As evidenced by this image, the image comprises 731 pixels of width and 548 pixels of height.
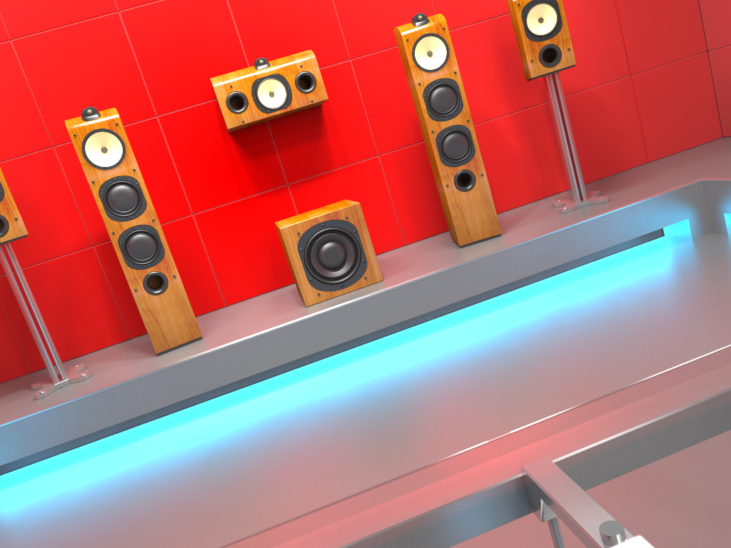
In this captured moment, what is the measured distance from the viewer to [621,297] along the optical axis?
2436 millimetres

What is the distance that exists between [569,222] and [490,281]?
0.46 meters

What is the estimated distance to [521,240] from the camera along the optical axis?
2.72m

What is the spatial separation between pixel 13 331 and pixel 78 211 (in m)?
0.67

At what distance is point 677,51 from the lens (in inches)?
140

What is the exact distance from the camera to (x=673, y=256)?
272cm

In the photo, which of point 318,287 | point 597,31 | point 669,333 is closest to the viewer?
point 669,333

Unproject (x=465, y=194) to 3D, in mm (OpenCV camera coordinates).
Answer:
(454, -363, 2889)

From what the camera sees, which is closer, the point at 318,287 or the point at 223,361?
the point at 223,361

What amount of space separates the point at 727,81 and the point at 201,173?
2.91 meters

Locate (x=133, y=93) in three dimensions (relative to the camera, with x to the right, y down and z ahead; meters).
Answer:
(-1.11, -0.87, 3.03)

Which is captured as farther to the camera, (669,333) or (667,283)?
(667,283)

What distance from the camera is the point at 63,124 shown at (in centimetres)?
299

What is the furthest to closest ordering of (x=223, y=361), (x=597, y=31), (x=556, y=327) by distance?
(x=597, y=31) > (x=223, y=361) > (x=556, y=327)

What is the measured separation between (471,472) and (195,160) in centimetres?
302

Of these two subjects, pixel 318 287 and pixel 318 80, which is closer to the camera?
pixel 318 287

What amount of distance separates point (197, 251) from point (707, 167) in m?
2.53

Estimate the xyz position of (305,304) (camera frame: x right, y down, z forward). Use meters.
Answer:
(-0.26, 0.13, 2.73)

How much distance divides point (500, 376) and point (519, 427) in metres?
0.36

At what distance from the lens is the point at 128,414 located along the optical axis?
248 cm

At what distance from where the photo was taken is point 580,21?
3.42m

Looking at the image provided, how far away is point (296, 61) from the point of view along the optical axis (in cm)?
294

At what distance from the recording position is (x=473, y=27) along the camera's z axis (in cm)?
331
